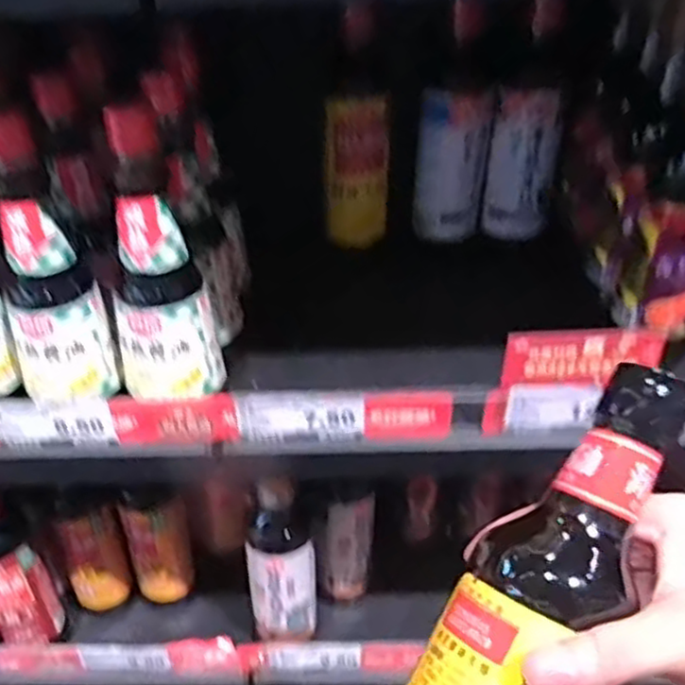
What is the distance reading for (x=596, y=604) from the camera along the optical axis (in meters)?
0.25

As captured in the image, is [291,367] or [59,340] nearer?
[59,340]

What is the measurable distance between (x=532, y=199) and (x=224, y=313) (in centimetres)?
32.1

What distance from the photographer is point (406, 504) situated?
74.4 centimetres

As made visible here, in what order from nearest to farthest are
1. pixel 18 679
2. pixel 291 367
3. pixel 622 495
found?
pixel 622 495 → pixel 291 367 → pixel 18 679

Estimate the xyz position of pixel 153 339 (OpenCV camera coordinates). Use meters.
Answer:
(-0.129, 0.000, 0.490)

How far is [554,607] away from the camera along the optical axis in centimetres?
25.5

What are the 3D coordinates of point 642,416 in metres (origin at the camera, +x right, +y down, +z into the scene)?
(0.108, 0.029, 0.272)

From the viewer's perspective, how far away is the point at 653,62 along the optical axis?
23.05 inches

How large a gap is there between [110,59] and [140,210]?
16.6 cm

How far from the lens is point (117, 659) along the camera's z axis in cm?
65.9

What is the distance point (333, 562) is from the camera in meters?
0.71

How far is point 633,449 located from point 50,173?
0.45 m

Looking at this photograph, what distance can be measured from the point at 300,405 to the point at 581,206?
0.36 meters

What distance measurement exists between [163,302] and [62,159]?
5.26 inches

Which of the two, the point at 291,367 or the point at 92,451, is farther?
the point at 291,367

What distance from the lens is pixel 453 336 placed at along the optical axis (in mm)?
751

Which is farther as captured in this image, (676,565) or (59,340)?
(59,340)

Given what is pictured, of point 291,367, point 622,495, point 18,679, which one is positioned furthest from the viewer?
point 18,679

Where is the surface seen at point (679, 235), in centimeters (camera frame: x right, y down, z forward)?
(22.4, -6.6, 53.0)

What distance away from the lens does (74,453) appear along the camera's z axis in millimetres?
522

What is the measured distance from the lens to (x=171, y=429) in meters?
0.51

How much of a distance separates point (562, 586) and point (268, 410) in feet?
0.93
